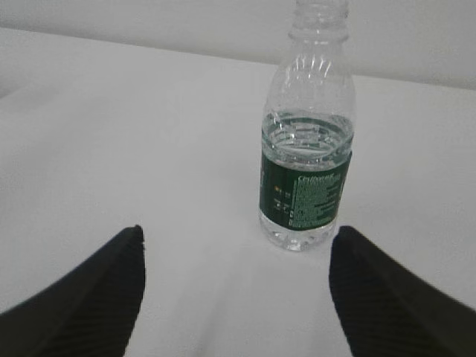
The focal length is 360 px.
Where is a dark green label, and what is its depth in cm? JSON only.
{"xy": [300, 200], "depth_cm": 24.4}
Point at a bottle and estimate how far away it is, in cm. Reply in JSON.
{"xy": [308, 118], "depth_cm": 22.6}
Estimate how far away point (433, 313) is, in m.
0.07
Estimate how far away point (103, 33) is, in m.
0.67
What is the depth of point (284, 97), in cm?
22.4
